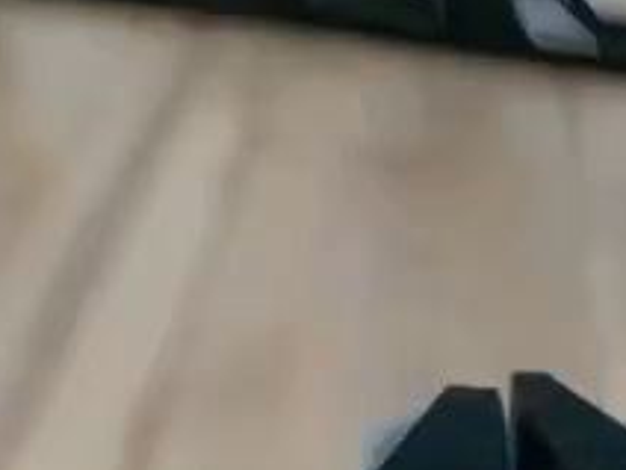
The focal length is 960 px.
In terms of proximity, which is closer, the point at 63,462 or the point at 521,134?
the point at 63,462

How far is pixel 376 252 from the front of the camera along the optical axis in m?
0.493

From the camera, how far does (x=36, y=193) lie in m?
0.515

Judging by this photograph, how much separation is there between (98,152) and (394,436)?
0.255 metres

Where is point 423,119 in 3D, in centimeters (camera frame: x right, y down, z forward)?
(7.2, -7.3, 60.9)

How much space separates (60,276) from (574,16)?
0.431m

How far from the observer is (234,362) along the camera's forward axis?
0.424m

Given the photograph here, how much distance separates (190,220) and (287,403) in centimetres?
13.8

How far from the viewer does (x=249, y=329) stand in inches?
17.41

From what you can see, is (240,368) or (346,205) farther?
(346,205)

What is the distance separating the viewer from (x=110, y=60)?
640 mm

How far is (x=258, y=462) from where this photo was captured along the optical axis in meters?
0.380

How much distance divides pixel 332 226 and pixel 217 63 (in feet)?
0.634

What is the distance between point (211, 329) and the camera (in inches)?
17.36

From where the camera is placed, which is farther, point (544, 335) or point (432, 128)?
point (432, 128)

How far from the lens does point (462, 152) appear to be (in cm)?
58.2

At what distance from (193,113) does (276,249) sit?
14.3 centimetres

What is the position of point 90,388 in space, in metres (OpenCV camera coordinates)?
(-0.091, 0.064, 0.407)

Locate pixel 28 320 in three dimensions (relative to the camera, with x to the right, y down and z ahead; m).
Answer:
(-0.124, 0.038, 0.438)

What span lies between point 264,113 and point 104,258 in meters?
0.168

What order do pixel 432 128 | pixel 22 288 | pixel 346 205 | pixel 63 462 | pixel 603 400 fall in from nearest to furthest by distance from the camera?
pixel 63 462 < pixel 603 400 < pixel 22 288 < pixel 346 205 < pixel 432 128

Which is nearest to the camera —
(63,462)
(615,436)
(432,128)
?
(615,436)

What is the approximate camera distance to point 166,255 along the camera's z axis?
0.481 m
